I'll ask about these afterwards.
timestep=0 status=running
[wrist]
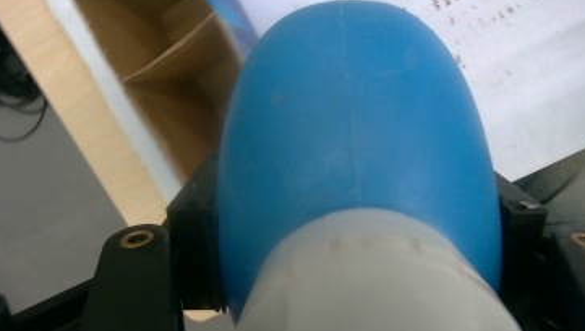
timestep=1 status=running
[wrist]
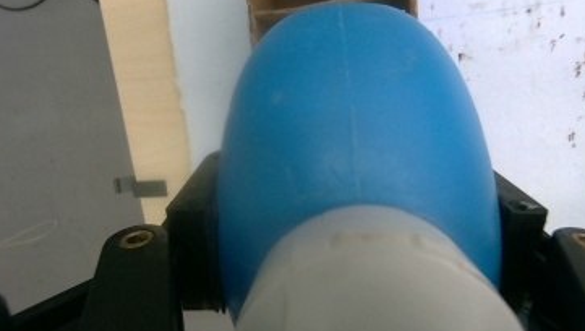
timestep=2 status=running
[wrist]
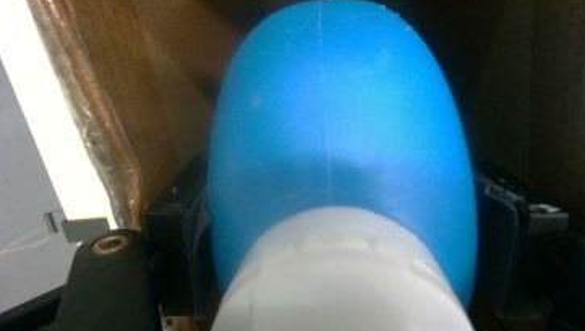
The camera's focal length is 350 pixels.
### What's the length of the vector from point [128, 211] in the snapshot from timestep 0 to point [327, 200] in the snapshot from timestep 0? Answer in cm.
51.7

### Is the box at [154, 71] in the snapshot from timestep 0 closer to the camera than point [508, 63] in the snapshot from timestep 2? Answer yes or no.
No

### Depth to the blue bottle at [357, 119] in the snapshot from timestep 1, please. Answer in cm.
7.4

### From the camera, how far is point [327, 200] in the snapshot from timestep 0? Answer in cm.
7.0

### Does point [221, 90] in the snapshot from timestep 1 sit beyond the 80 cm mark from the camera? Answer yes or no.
No

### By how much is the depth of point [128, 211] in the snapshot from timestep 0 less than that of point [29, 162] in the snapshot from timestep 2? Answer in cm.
56.3

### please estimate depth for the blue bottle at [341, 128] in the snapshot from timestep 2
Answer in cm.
6.6

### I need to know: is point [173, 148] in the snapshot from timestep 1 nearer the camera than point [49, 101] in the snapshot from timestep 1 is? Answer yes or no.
Yes

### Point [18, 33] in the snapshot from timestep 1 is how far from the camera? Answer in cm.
110.9

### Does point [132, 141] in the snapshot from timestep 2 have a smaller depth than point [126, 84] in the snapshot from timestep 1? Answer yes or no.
Yes

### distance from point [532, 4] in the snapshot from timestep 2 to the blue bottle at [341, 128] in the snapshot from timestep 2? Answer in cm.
5.5

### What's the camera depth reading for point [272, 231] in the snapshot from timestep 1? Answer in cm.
7.2

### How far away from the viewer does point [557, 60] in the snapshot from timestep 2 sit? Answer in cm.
7.1

